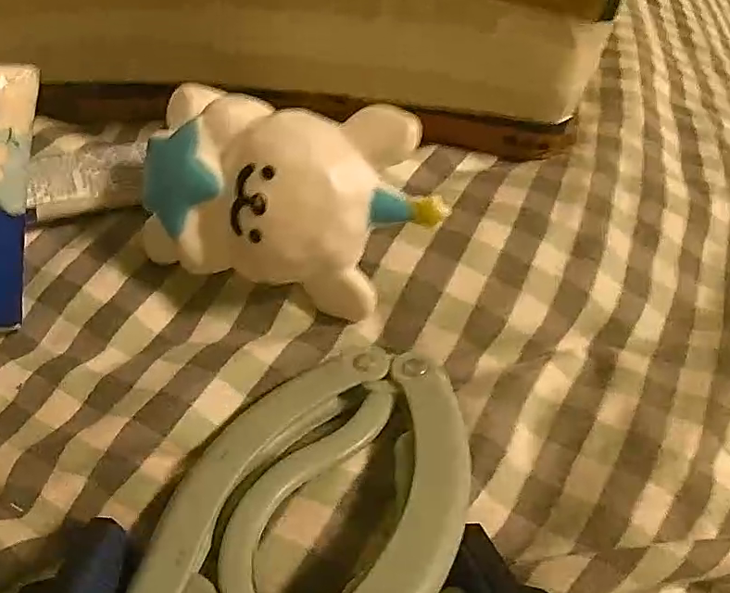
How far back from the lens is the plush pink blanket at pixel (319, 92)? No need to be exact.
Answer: plush pink blanket not visible
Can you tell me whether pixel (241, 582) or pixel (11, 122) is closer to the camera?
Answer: pixel (241, 582)
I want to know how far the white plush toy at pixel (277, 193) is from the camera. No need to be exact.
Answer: ~13 cm
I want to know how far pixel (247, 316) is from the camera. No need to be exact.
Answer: ~15 cm
